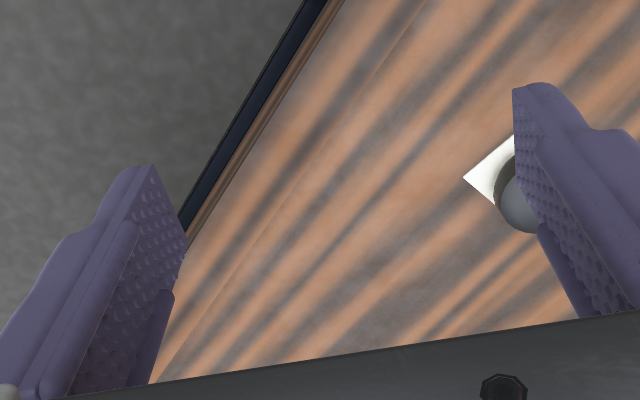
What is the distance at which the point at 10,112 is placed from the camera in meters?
1.39

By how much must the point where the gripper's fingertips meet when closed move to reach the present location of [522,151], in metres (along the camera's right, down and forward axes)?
(0.046, -0.004, -0.014)

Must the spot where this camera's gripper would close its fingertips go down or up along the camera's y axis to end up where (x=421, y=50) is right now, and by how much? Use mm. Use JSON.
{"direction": "up", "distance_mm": 107}

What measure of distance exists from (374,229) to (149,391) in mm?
464

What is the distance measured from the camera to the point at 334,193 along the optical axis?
19.91 inches

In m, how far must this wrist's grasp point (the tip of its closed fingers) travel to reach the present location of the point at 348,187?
0.35

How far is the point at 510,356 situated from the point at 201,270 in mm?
510

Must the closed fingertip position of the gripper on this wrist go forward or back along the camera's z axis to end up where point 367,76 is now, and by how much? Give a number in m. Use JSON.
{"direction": "forward", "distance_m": 0.284}

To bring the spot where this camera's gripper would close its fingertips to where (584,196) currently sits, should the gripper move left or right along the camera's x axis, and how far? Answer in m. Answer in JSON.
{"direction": "right", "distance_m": 0.042}

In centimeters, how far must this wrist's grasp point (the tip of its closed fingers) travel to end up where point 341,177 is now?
34.3

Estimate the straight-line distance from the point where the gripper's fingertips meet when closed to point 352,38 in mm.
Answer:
291

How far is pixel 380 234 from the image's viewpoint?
532 mm

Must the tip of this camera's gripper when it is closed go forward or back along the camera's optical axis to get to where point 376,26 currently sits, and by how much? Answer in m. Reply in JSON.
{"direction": "forward", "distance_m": 0.262}

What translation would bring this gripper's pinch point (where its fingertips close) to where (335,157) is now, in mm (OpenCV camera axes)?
(9, -29, 331)

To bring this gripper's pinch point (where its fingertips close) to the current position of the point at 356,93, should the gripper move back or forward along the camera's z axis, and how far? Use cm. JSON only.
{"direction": "forward", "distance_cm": 29.2}

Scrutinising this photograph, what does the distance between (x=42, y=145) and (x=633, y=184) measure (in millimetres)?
1559

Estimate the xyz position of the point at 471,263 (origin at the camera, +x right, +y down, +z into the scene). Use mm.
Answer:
(149, 63, 551)

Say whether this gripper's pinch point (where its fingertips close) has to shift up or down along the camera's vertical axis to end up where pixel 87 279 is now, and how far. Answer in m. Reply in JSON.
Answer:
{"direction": "down", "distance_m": 0.024}

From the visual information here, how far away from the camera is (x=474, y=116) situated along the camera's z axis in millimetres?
462

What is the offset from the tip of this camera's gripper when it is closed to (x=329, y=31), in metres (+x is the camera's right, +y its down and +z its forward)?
(0.003, -0.118, 0.264)
